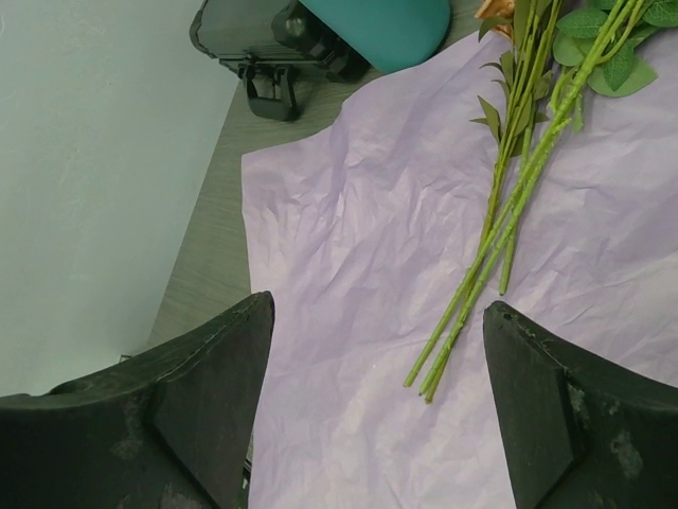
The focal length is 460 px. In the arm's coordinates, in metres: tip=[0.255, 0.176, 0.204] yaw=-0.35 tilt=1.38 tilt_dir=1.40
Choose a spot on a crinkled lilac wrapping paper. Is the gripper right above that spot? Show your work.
Crinkled lilac wrapping paper: at (674, 267)
Spot straight below the gripper: (587, 381)
Offset right in the picture ≈ 0.061 m
Offset up in the picture ≈ 0.053 m
Picture right, in the arm's axes = (cos(yaw), sin(yaw)) = (cos(-0.35), sin(-0.35)) = (0.939, -0.343)
Picture up, in the arm's axes = (-sin(yaw), cos(yaw)) = (0.343, 0.939)
Move = offset right × picture right + offset up × picture up = 0.061 × (0.939, -0.343) + 0.053 × (0.343, 0.939) = (0.075, 0.029) m
Target = tip + move = (0.255, 0.176) + (0.075, 0.029) = (0.330, 0.205) m
Distance to move = √(0.075² + 0.029²) = 0.080 m
Lined up (within 0.02 m)? 0.080 ≥ 0.02, so no
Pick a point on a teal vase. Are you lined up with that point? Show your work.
Teal vase: at (393, 31)
Spot straight below the gripper: (587, 381)
Offset right in the picture ≈ -0.096 m
Offset up in the picture ≈ 0.317 m
Picture right, in the arm's axes = (cos(yaw), sin(yaw)) = (cos(-0.35), sin(-0.35)) = (0.939, -0.343)
Picture up, in the arm's axes = (-sin(yaw), cos(yaw)) = (0.343, 0.939)
Move = offset right × picture right + offset up × picture up = -0.096 × (0.939, -0.343) + 0.317 × (0.343, 0.939) = (0.019, 0.331) m
Target = tip + move = (0.255, 0.176) + (0.019, 0.331) = (0.274, 0.507) m
Distance to move = √(0.019² + 0.331²) = 0.332 m
Lined up (within 0.02 m)? 0.332 ≥ 0.02, so no
